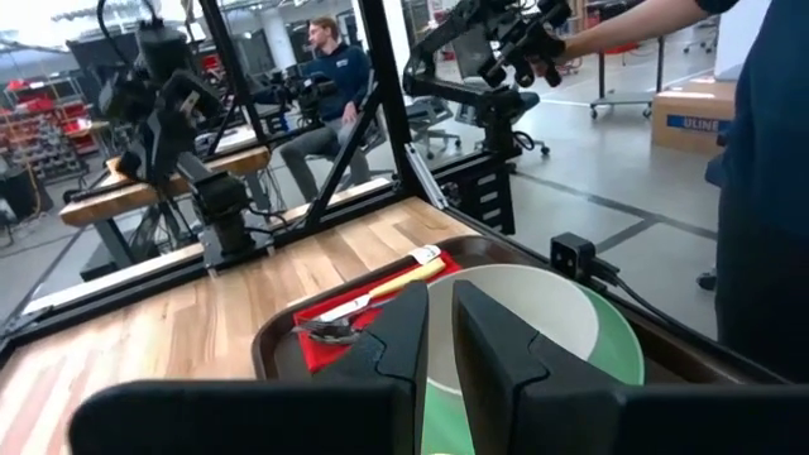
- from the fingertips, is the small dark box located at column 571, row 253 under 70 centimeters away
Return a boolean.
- True
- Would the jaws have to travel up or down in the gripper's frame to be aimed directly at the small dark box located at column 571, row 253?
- Down
